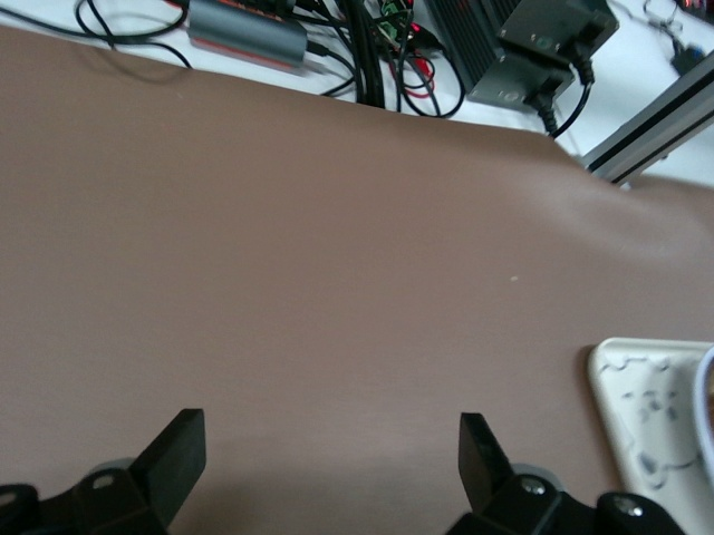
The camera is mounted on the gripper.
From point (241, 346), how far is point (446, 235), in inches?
7.5 in
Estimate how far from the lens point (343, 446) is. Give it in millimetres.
241 mm
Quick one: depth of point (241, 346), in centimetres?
24.5 cm
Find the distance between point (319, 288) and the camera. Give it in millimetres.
282 mm
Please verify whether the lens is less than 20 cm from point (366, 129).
no
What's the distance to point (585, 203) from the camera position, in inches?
18.2 in
